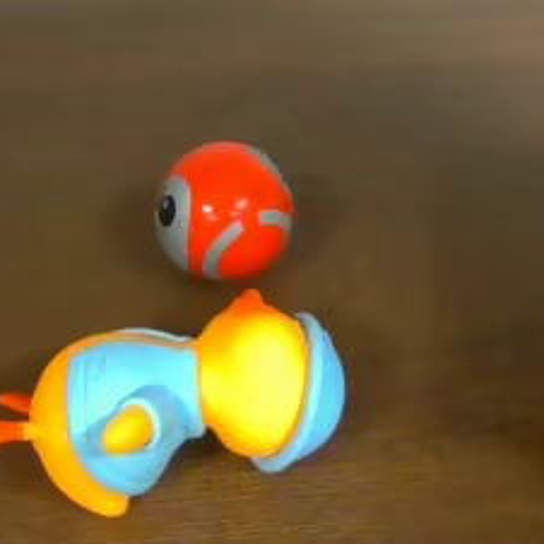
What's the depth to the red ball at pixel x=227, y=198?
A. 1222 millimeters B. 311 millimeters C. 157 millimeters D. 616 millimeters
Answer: B
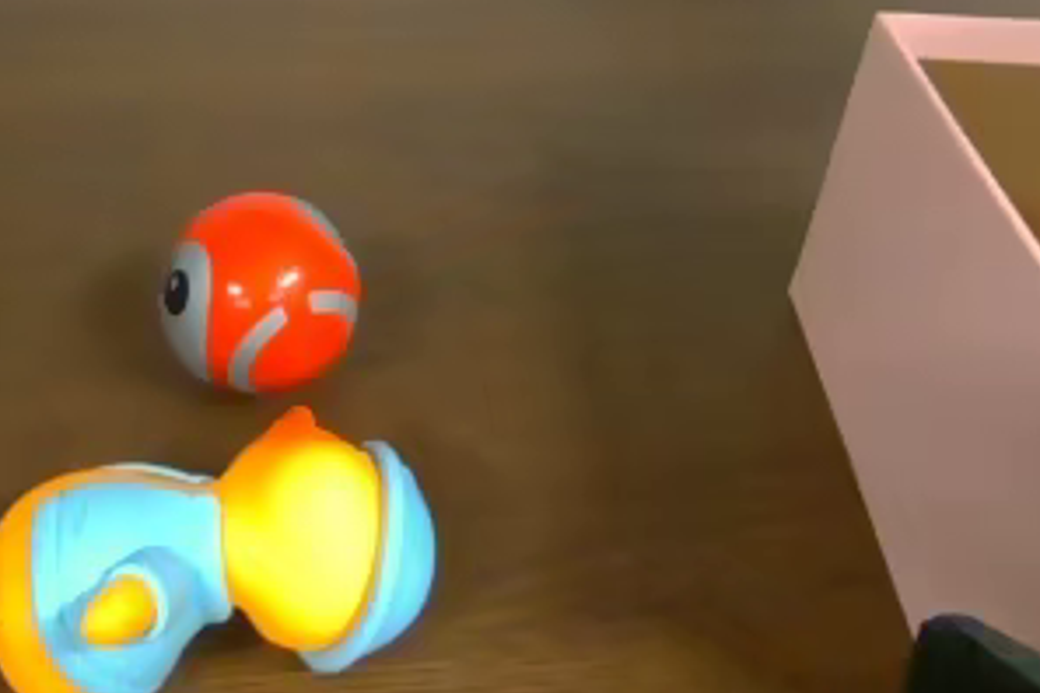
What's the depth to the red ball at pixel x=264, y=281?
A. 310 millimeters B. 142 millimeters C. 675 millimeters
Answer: A
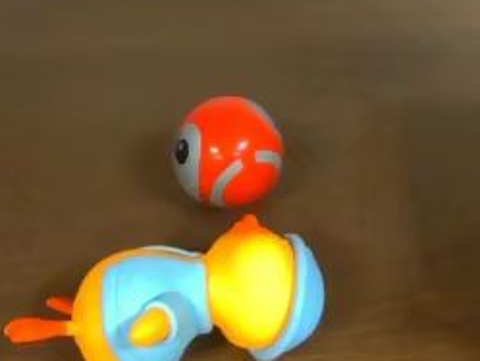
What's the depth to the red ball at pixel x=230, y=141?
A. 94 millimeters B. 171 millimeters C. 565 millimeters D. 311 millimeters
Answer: D
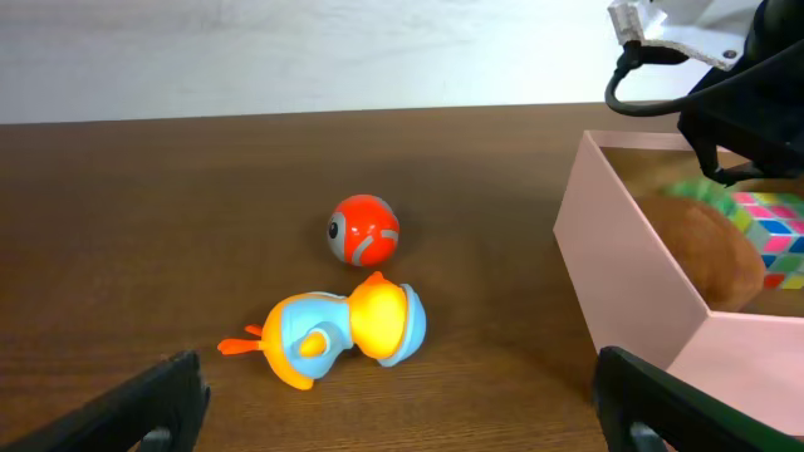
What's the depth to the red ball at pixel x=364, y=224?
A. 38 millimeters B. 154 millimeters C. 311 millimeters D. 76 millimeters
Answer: C
